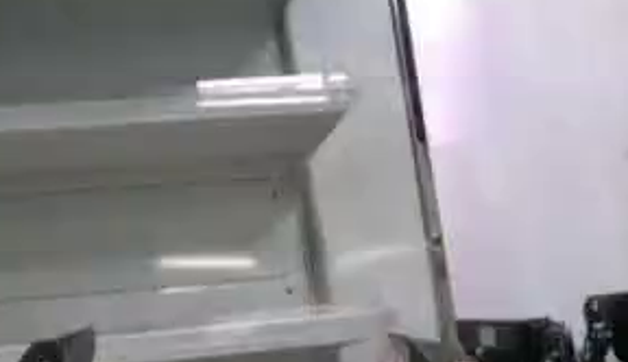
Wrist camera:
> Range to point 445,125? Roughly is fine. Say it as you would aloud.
one hundred eighty-two centimetres
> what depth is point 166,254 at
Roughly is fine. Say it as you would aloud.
one hundred thirty-six centimetres
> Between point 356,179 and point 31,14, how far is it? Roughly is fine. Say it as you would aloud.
seventy-four centimetres
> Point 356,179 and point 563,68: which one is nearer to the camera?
point 356,179
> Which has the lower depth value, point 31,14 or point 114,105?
point 114,105
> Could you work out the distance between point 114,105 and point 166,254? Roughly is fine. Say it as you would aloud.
forty-one centimetres
